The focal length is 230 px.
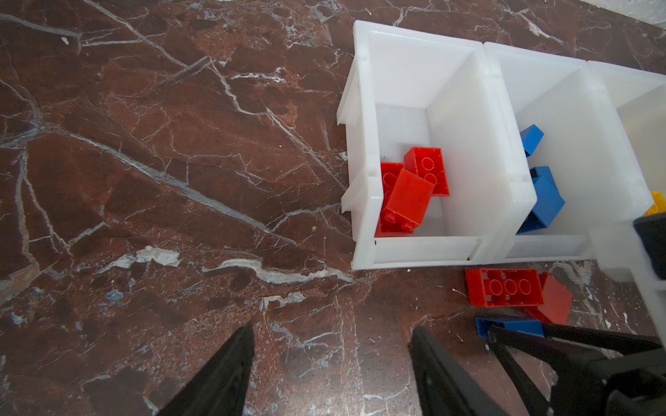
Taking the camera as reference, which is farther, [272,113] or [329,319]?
[272,113]

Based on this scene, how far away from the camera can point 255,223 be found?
0.685 ft

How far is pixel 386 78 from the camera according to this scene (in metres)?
0.232

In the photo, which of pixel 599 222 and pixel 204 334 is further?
pixel 599 222

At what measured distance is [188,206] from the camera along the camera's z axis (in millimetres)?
202

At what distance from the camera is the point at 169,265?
0.187 metres

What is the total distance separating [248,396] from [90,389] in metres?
0.105

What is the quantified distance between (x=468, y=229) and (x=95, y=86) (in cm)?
36.0

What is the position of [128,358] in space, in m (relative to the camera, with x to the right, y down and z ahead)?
(-0.145, 0.102, 0.167)

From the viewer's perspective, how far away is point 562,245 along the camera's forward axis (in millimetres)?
217

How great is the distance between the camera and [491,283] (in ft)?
0.718

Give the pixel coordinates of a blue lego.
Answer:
(512, 326)

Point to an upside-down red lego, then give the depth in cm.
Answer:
[505,288], 21.4 cm

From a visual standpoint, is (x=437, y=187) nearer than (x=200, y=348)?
No

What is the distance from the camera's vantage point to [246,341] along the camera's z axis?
8.8 centimetres

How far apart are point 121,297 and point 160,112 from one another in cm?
15.2

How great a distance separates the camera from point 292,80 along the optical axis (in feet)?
0.840

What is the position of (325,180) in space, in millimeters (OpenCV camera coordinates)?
(-6, -24, 233)

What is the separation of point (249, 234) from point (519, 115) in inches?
13.41
